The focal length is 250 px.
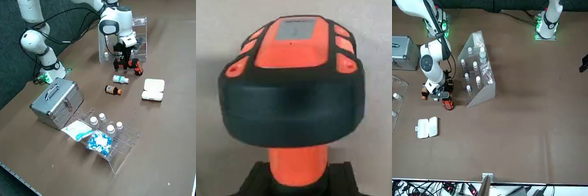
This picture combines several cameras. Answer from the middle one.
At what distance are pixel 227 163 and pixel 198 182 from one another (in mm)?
33

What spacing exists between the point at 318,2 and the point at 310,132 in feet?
0.444

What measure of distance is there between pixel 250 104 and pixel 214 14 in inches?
5.55

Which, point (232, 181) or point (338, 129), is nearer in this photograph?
point (338, 129)

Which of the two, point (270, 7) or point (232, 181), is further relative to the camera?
point (232, 181)

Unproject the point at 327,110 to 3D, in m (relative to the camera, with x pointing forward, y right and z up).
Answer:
(0.082, 0.011, -0.004)

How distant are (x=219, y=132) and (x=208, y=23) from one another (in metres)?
0.090

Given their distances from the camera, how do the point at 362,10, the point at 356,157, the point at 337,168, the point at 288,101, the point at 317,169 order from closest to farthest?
the point at 288,101, the point at 317,169, the point at 337,168, the point at 362,10, the point at 356,157

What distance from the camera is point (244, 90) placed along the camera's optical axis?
0.085m

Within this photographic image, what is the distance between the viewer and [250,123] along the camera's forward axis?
0.086 m

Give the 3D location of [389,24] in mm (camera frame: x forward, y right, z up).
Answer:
(185, 73, 57)

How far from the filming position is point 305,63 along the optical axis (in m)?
0.094

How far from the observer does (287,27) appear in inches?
5.02

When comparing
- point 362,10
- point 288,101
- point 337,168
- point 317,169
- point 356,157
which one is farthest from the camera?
point 356,157

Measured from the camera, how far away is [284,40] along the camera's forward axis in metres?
0.113

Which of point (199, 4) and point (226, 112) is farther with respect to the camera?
point (199, 4)

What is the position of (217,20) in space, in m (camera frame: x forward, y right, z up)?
(0.200, -0.059, 0.061)

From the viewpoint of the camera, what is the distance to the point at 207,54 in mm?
206

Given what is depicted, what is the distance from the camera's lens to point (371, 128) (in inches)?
7.97

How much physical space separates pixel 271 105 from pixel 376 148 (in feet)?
0.494

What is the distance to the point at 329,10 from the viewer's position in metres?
0.188

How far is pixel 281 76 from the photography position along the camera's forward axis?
0.281 ft
